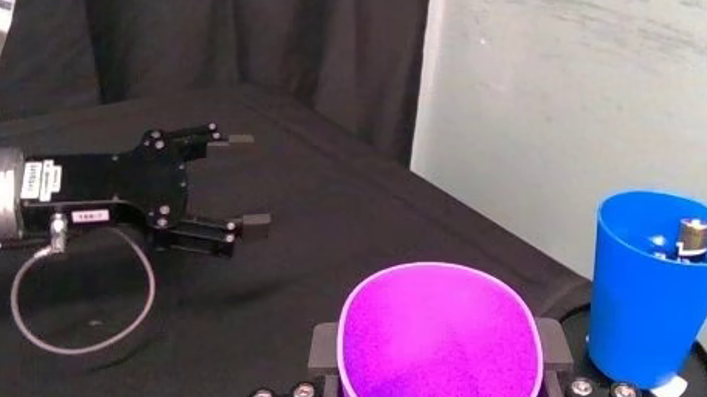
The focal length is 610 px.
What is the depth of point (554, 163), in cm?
90.9
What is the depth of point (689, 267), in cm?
25.0
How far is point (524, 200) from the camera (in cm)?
97.2
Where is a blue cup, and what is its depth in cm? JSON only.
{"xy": [651, 301], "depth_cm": 26.5}
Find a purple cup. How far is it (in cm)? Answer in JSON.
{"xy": [439, 340], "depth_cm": 16.8}
